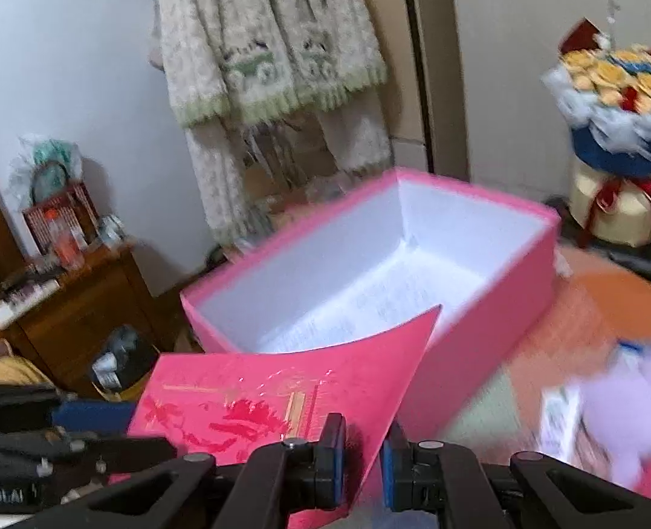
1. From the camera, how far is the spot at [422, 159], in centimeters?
Somewhere near 130.4 centimeters.
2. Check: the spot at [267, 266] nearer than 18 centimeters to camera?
no
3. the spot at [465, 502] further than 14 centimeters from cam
no
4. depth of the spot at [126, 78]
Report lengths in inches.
It's about 53.6 inches away.
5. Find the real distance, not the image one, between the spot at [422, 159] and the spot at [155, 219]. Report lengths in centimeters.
98.9 centimeters or so.
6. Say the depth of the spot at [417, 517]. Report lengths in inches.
Looks like 11.1 inches.
